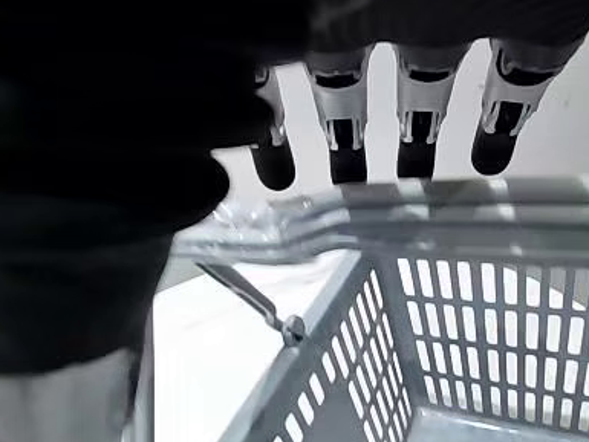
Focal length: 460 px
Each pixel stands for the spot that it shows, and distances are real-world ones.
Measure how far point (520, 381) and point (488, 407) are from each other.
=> 46 millimetres
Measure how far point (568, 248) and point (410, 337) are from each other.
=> 218 millimetres
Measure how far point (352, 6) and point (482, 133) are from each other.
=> 98 millimetres
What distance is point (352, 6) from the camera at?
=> 68 millimetres
